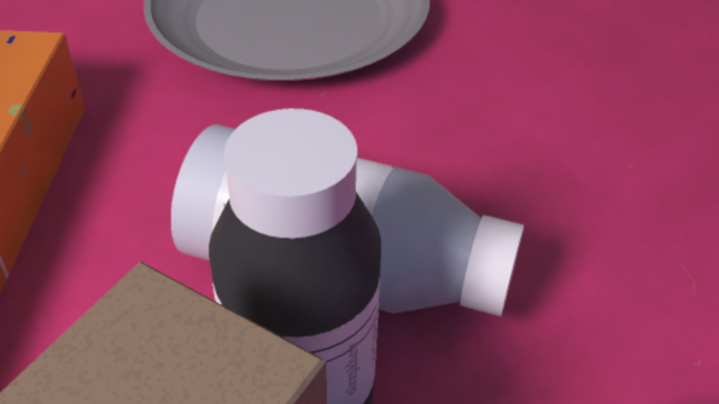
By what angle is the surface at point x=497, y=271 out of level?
48 degrees
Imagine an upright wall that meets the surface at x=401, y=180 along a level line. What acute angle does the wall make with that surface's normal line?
13 degrees
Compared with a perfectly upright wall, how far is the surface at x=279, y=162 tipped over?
90 degrees
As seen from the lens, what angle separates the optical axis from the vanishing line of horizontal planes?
45 degrees
